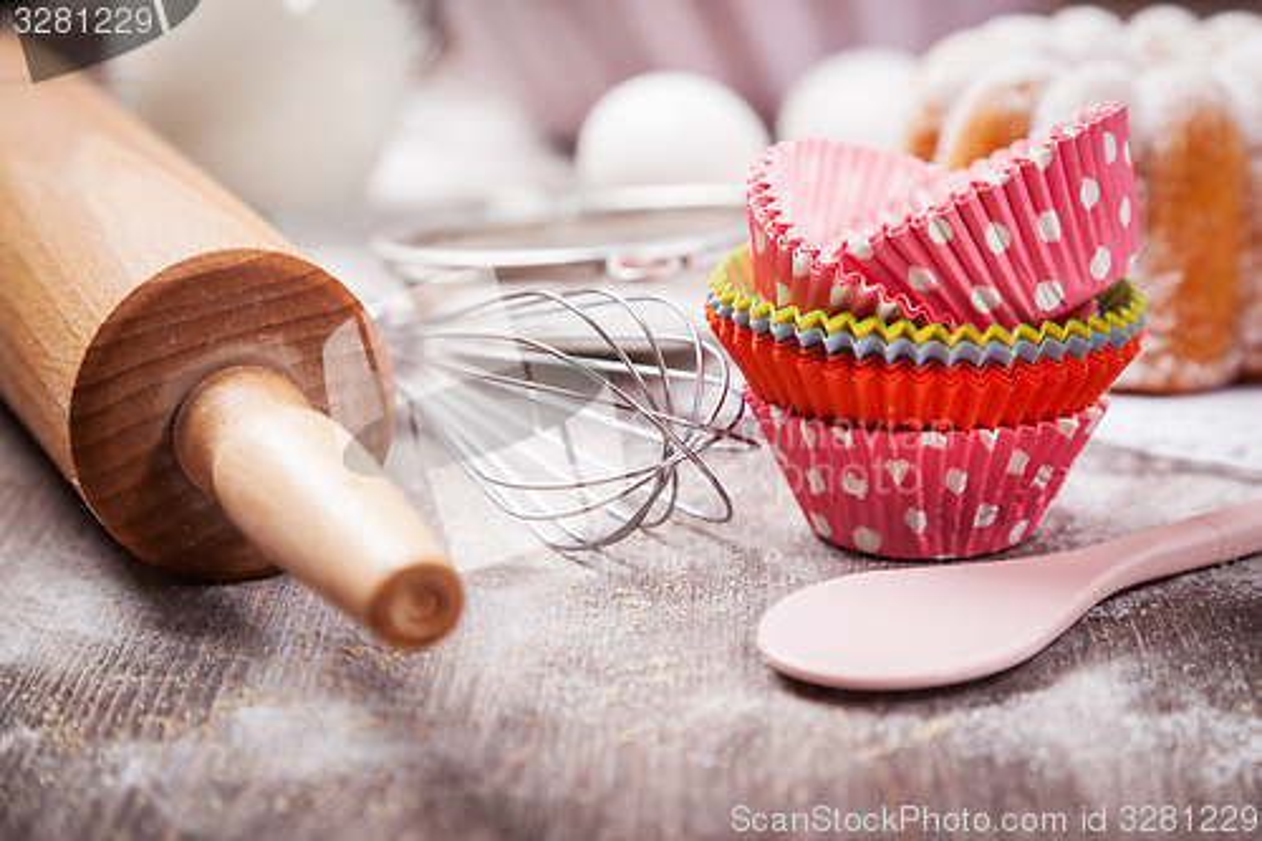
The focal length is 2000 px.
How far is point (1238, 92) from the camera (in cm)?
40.4
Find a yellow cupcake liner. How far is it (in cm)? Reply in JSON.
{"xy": [745, 301], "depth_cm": 32.6}
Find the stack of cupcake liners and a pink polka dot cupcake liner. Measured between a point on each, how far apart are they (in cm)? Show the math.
Stack of cupcake liners: pixel (935, 332), depth ≈ 31.1 cm
Pink polka dot cupcake liner: pixel (950, 226), depth ≈ 30.8 cm
Offset in the image plane ≈ 1.6 cm
Depth offset = 31.1 − 30.8 = 0.3 cm
Total distance = √(offset in the image plane² + depth offset²) = √(1.6² + 0.3²) = 1.6 cm
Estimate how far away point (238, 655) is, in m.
0.31
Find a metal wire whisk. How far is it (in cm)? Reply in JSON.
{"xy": [574, 407], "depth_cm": 36.1}
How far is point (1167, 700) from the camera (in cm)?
29.1
